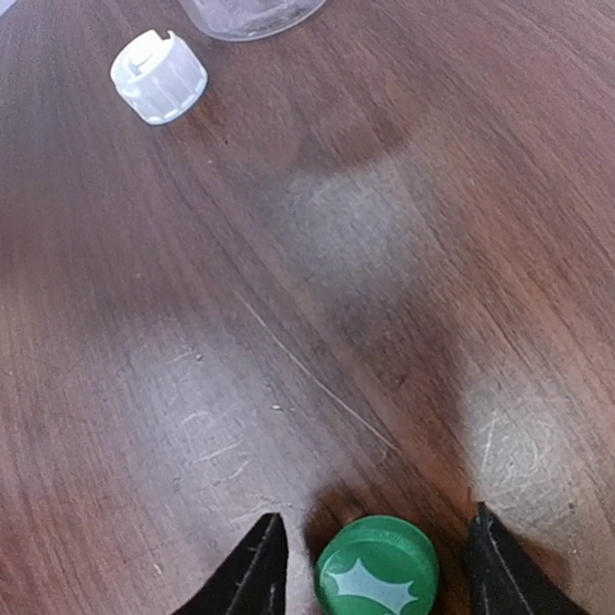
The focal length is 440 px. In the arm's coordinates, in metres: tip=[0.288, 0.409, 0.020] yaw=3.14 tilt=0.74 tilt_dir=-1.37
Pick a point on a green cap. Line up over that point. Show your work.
Green cap: pixel (377, 569)
Spot straight below the gripper: (377, 537)
Gap right in the image: about 0.000 m
Gap up in the image: about -0.007 m
Image right, in the arm's axes = (cos(yaw), sin(yaw)) = (cos(3.14), sin(3.14)) = (-1.000, 0.002)
Image up, in the arm's axes = (-sin(yaw), cos(yaw)) = (-0.002, -1.000)
Move = gap right * image right + gap up * image up = 0.000 * (-1.000, 0.002) + (-0.007) * (-0.002, -1.000) = (0.000, 0.007) m
Target = tip + move = (0.288, 0.409) + (0.000, 0.007) = (0.288, 0.416) m
Length of the move = sqrt(0.000^2 + 0.007^2) = 0.007 m
Lined up before moving (within 0.02 m)? 0.007 < 0.02, so yes
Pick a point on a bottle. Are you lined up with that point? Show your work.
Bottle: pixel (228, 19)
Spot straight below the gripper: (377, 537)
Gap right in the image: about -0.051 m
Gap up in the image: about 0.172 m
Image right, in the arm's axes = (cos(yaw), sin(yaw)) = (cos(3.14), sin(3.14)) = (-1.000, 0.002)
Image up, in the arm's axes = (-sin(yaw), cos(yaw)) = (-0.002, -1.000)
Move = gap right * image right + gap up * image up = -0.051 * (-1.000, 0.002) + 0.172 * (-0.002, -1.000) = (0.051, -0.172) m
Target = tip + move = (0.288, 0.409) + (0.051, -0.172) = (0.339, 0.237) m
Length of the move = sqrt(0.051^2 + (-0.172)^2) = 0.179 m
Lined up (within 0.02 m)? 0.179 >= 0.02, so no
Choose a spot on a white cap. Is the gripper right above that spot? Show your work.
White cap: pixel (156, 73)
Spot straight below the gripper: (377, 537)
Gap right in the image: about -0.074 m
Gap up in the image: about 0.146 m
Image right, in the arm's axes = (cos(yaw), sin(yaw)) = (cos(3.14), sin(3.14)) = (-1.000, 0.002)
Image up, in the arm's axes = (-sin(yaw), cos(yaw)) = (-0.002, -1.000)
Move = gap right * image right + gap up * image up = -0.074 * (-1.000, 0.002) + 0.146 * (-0.002, -1.000) = (0.074, -0.146) m
Target = tip + move = (0.288, 0.409) + (0.074, -0.146) = (0.362, 0.263) m
Length of the move = sqrt(0.074^2 + (-0.146)^2) = 0.164 m
Lined up (within 0.02 m)? 0.164 >= 0.02, so no
